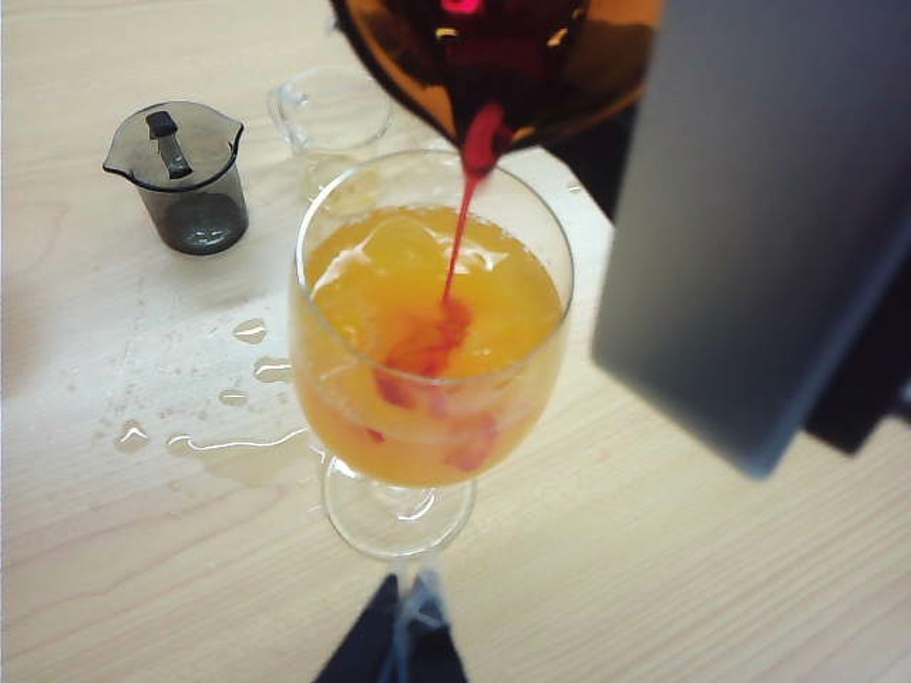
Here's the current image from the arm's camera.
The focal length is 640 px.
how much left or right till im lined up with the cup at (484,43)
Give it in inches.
right 0.5
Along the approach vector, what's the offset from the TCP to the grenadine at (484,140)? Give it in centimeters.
5.2
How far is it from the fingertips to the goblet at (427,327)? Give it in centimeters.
8.2
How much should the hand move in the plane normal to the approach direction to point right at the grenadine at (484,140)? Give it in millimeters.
right 12, up 55
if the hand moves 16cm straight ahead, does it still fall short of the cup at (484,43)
nope
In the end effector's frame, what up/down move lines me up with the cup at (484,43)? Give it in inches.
up 2.8
